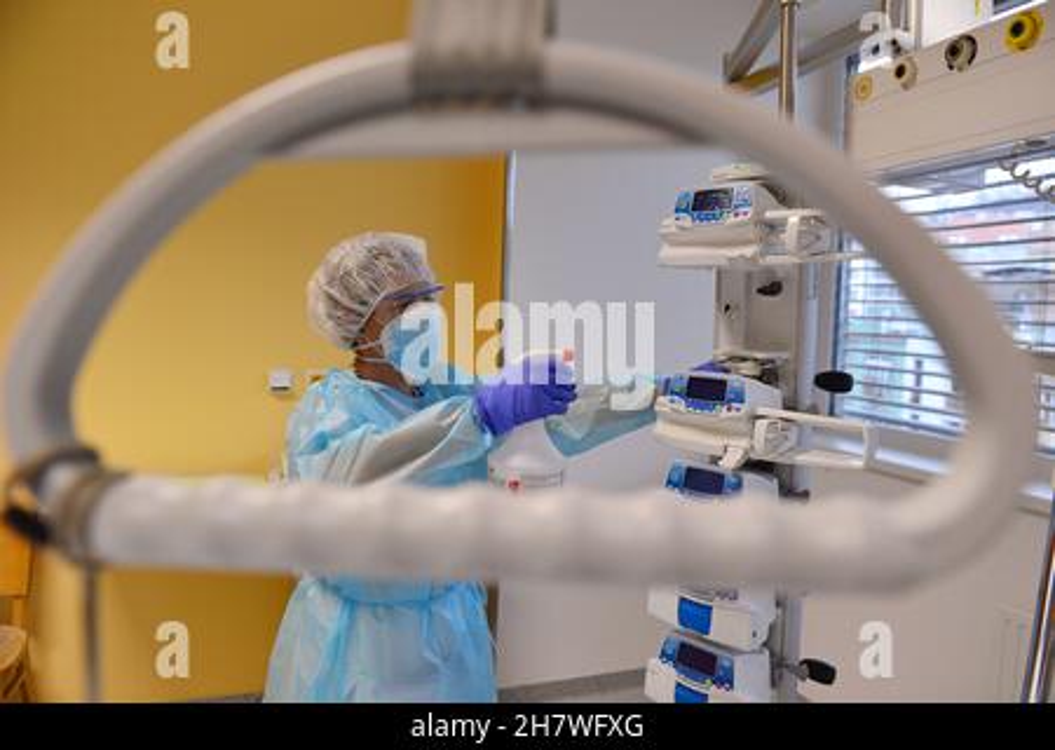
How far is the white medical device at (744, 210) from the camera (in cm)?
125.0
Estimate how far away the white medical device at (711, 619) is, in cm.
131.8
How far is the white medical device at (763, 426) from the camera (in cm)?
123.8
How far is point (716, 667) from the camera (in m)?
1.353
